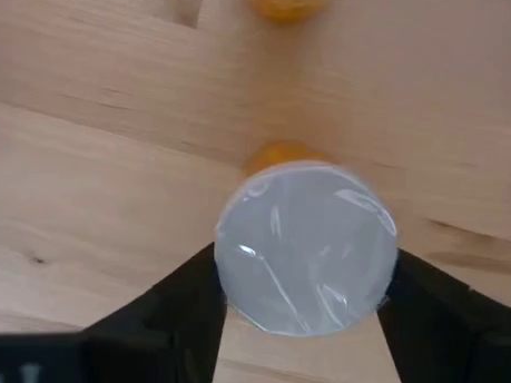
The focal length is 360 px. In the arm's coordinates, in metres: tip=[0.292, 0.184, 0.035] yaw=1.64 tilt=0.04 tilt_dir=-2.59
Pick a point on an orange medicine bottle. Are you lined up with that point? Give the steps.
Orange medicine bottle: pixel (307, 247)
Spot straight below the gripper: (301, 252)
Offset right in the picture ≈ -0.001 m
Offset up in the picture ≈ 0.012 m
Picture right, in the arm's axes = (cos(yaw), sin(yaw)) = (cos(1.64), sin(1.64)) = (-0.069, 0.998)
Picture up, in the arm's axes = (-sin(yaw), cos(yaw)) = (-0.998, -0.069)
Move = offset right × picture right + offset up × picture up = -0.001 × (-0.069, 0.998) + 0.012 × (-0.998, -0.069) = (-0.012, -0.002) m
Goal = tip + move = (0.292, 0.184) + (-0.012, -0.002) = (0.280, 0.182) m
Distance to move = √((-0.012)² + (-0.002)²) = 0.012 m
Lined up (within 0.02 m)? 0.012 < 0.02, so yes
